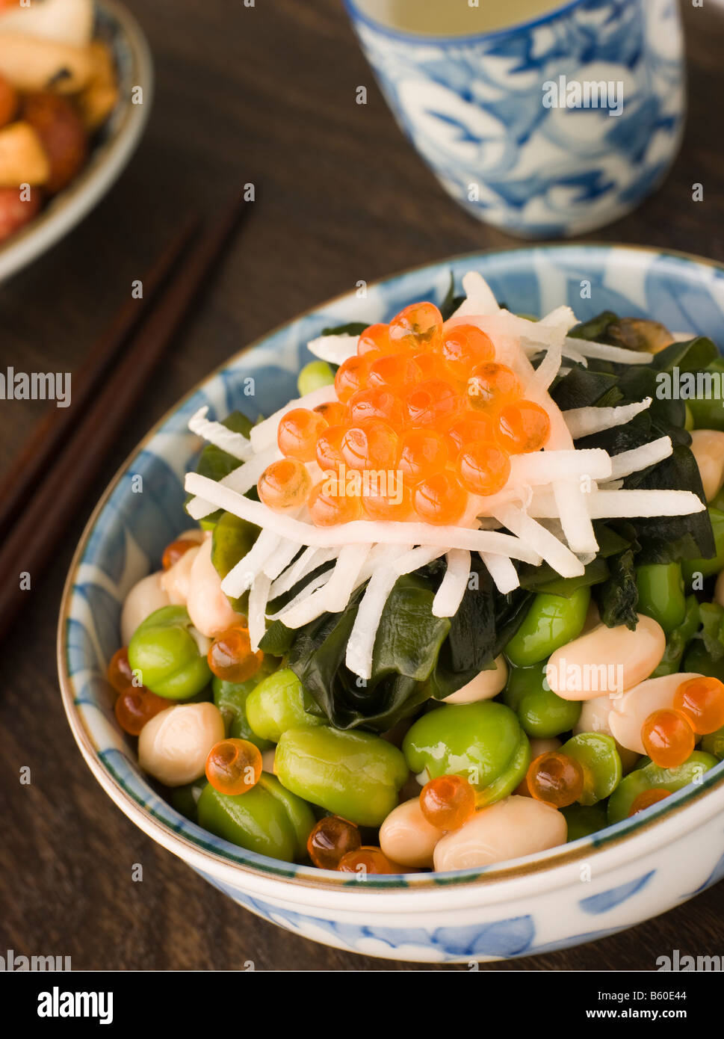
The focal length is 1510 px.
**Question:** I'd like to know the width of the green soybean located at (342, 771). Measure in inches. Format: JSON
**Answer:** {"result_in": 0.5}

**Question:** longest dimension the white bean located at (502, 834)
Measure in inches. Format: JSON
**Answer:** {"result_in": 0.7}

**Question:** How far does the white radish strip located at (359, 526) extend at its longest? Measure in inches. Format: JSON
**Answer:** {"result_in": 1.9}

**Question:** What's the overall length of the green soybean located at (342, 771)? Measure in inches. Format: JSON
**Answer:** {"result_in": 0.7}

